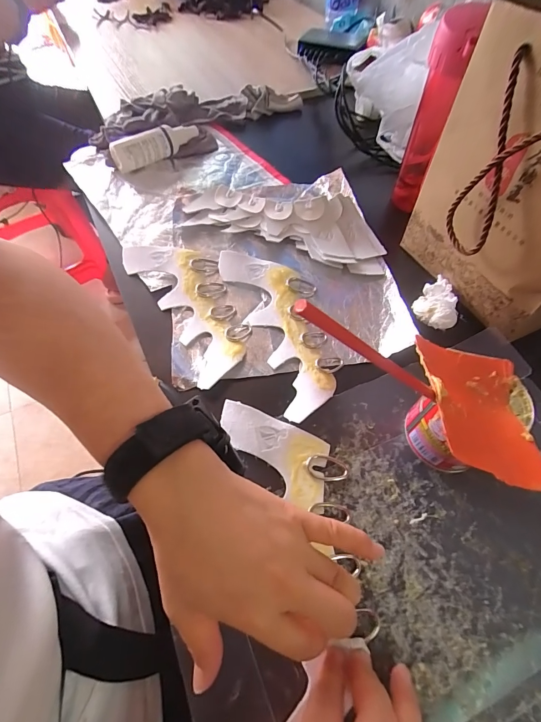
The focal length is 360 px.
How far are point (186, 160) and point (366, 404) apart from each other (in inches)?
18.05

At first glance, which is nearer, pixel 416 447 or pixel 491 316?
pixel 416 447

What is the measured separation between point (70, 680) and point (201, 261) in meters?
0.377

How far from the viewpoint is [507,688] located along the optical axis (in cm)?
21.9

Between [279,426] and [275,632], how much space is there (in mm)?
142

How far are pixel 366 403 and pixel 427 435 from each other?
6.4 centimetres

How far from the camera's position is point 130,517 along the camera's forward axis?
0.379 m

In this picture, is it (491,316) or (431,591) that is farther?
(491,316)

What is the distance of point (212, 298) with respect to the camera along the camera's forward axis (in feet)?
1.280

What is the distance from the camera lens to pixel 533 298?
0.313m

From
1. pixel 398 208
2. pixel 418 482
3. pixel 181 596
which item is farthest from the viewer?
pixel 398 208

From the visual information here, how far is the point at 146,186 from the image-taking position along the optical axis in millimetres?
508

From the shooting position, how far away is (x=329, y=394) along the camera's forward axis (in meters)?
0.319

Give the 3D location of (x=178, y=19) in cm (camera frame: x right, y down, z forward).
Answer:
(-22.5, -83.2, 87.4)

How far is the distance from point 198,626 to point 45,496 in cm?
26.9

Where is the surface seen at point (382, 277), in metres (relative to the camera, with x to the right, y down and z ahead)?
(0.127, -0.094, 0.404)

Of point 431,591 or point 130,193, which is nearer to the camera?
point 431,591

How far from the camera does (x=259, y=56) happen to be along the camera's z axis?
80.0 centimetres

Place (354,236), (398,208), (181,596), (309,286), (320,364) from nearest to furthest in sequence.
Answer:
(181,596), (320,364), (309,286), (354,236), (398,208)

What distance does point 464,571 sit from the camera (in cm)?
25.4

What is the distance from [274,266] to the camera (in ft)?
1.320

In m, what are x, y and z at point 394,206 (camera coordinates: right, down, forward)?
(0.172, -0.214, 0.496)

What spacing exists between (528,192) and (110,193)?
0.481m
